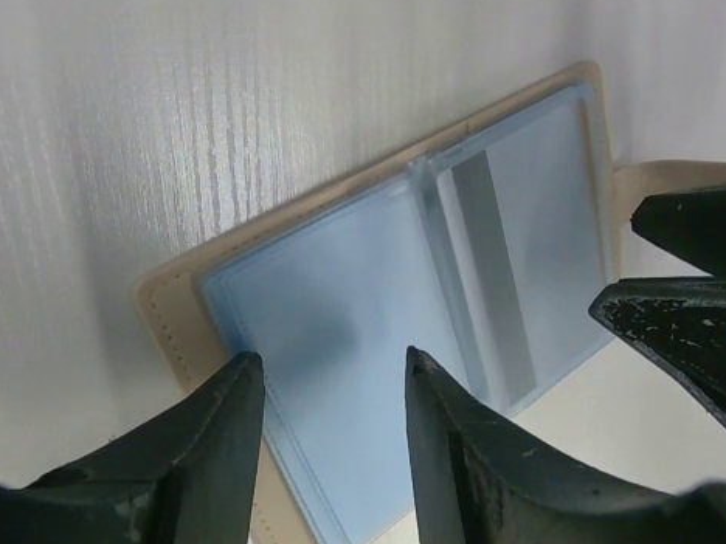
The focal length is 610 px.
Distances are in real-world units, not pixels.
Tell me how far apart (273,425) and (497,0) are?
13.1 centimetres

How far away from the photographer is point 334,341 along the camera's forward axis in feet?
0.52

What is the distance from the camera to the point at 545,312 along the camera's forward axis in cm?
20.4

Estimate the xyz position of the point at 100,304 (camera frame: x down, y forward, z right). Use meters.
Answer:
(0.007, 0.128, -0.057)

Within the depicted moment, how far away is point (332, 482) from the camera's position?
170mm

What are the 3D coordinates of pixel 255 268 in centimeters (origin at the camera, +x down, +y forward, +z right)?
(-0.1, 14.2, -2.6)

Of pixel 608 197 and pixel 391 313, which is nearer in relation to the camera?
pixel 391 313

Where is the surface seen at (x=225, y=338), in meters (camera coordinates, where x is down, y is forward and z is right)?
(0.016, 0.143, -0.033)

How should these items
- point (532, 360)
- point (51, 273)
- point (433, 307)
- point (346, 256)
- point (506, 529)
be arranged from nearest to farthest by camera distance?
point (506, 529) → point (51, 273) → point (346, 256) → point (433, 307) → point (532, 360)

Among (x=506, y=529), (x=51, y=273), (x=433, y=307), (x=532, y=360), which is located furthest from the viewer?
(x=532, y=360)

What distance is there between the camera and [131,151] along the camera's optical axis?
12.6cm

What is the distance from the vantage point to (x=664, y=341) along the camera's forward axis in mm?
160

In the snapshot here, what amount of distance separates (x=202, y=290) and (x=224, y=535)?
2.26 inches

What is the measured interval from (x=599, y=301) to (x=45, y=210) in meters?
0.14

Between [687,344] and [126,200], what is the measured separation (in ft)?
0.46

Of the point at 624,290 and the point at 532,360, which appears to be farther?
the point at 532,360

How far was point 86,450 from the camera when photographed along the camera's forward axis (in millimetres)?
134

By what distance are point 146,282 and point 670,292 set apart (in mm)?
126

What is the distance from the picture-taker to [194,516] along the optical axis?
0.08m

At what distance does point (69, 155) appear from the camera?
11.9cm

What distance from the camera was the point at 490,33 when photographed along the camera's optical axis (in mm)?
173

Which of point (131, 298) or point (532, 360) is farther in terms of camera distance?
point (532, 360)

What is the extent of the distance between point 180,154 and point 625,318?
120 millimetres
